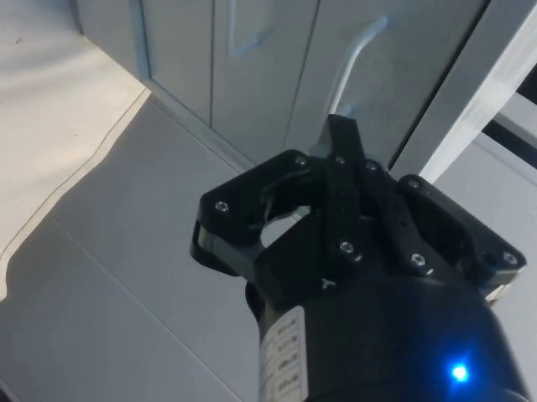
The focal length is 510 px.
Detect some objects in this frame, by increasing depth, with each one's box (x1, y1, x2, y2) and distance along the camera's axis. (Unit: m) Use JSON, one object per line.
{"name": "gray metal cabinet", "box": [285, 0, 487, 164], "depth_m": 0.265}
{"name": "gray metal cabinet", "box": [212, 0, 318, 163], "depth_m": 0.326}
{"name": "gray metal cabinet", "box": [143, 0, 213, 124], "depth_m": 0.386}

